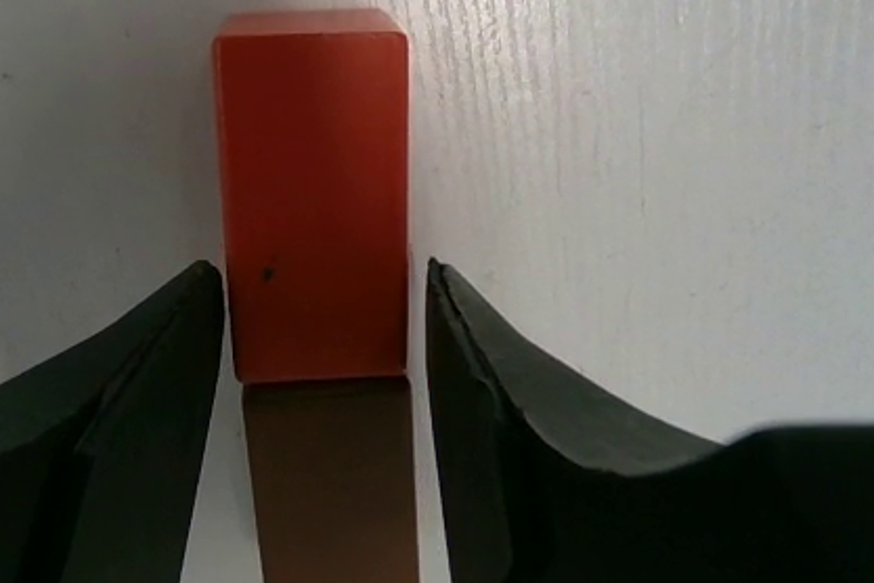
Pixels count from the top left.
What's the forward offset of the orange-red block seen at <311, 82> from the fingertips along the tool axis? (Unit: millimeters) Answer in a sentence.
Only counting the approach direction, the orange-red block seen at <311, 82> is forward of the fingertip plane by 10 millimeters.
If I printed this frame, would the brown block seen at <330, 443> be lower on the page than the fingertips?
Yes.
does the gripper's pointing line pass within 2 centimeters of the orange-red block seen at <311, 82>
no
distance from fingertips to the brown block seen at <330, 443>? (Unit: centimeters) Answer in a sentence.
The straight-line distance between the gripper tips and the brown block seen at <330, 443> is 2.9 centimeters.
